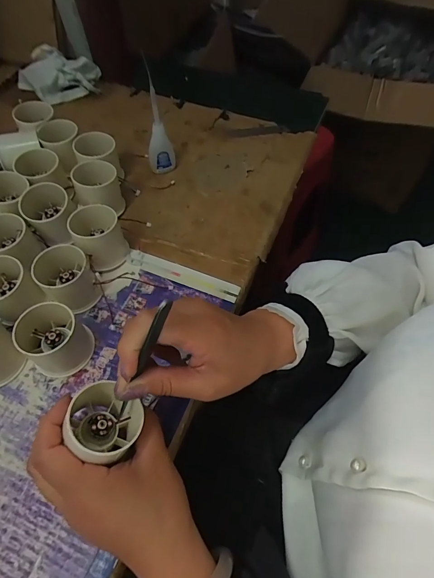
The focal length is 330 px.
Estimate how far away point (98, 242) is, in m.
0.340
